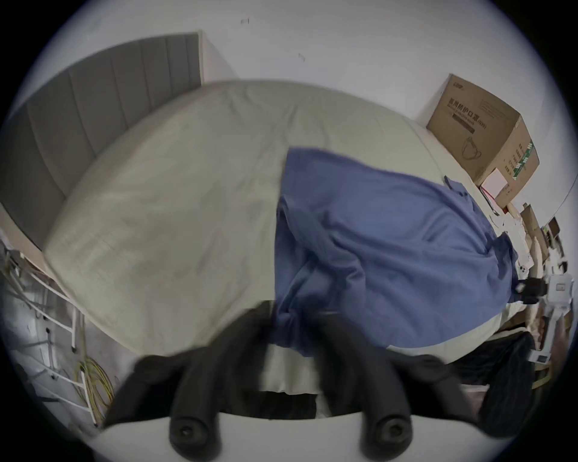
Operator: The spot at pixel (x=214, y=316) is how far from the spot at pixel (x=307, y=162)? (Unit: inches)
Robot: About 10.3 inches.
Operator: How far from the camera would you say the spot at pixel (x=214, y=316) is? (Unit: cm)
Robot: About 14.1 centimeters.
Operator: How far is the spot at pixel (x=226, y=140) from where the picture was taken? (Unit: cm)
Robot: About 29.4 centimeters.
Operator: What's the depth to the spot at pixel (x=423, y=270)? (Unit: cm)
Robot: About 17.3 centimeters.
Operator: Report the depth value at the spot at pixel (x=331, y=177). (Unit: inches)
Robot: About 10.3 inches.
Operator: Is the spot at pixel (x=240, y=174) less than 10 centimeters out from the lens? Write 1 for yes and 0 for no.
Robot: 0
